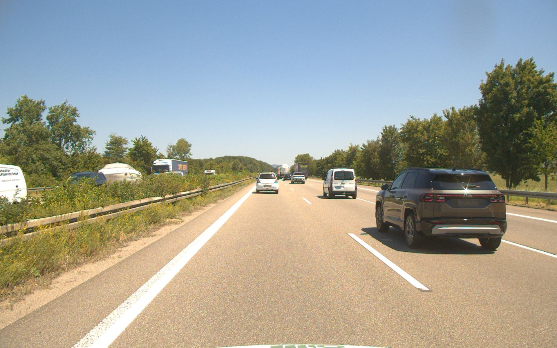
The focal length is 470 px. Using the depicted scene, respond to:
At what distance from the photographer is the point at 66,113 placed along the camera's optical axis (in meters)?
62.9

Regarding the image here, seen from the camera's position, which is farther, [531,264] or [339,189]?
[339,189]

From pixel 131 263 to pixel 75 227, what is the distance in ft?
4.28

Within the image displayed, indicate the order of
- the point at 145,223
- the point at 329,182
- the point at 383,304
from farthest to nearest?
the point at 329,182
the point at 145,223
the point at 383,304

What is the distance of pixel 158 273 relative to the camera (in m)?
7.20

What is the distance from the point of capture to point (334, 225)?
14.0m

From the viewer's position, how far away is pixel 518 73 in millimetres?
36145

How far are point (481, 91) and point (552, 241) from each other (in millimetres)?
30806

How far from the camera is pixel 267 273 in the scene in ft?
23.4

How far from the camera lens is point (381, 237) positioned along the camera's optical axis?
11.4m

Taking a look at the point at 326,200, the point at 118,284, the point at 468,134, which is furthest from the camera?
the point at 468,134

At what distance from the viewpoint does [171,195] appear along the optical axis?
16.7 m

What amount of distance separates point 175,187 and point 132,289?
11.1 m

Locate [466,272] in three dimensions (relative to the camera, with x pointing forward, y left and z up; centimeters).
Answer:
(738, -289, -152)

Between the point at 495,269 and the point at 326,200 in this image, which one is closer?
the point at 495,269

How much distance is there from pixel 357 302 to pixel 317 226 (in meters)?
7.98

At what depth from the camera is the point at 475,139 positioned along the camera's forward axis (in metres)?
43.8

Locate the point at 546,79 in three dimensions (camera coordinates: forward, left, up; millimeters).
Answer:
(34094, -19150, 6349)

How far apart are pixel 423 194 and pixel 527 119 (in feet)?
95.3

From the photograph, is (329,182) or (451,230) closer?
(451,230)

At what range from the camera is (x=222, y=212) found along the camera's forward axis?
59.3 feet

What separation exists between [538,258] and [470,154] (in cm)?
3740

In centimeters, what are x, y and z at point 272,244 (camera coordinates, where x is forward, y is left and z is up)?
(1004, 22, -151)
